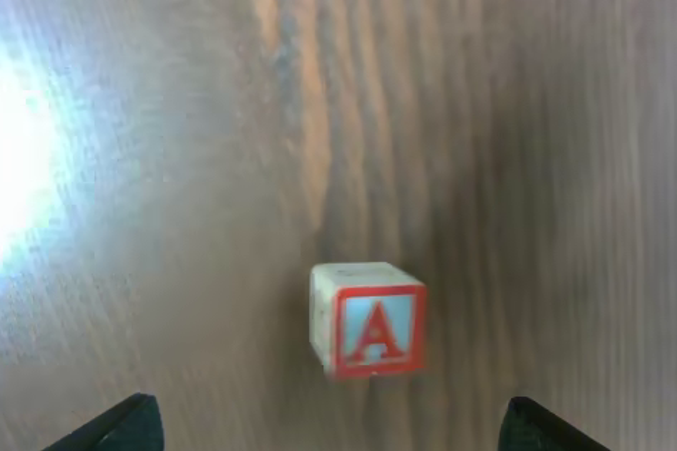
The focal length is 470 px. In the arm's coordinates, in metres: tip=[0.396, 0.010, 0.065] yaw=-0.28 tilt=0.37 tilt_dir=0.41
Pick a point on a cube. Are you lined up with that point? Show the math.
Cube: at (367, 294)
Going straight down, the gripper lands at: (263, 305)
Offset right in the image ~ 0.027 m
Offset up in the image ~ 0.012 m
Image right, in the arm's axes = (cos(yaw), sin(yaw)) = (cos(-0.28), sin(-0.28)) = (0.961, -0.276)
Image up, in the arm's axes = (-sin(yaw), cos(yaw)) = (0.276, 0.961)
Move = offset right * image right + offset up * image up = 0.027 * (0.961, -0.276) + 0.012 * (0.276, 0.961) = (0.029, 0.004) m
Goal = tip + move = (0.396, 0.010) + (0.029, 0.004) = (0.425, 0.014) m
Distance to move = sqrt(0.029**2 + 0.004**2) = 0.029 m
Lined up (within 0.02 m)? 0.029 >= 0.02, so no
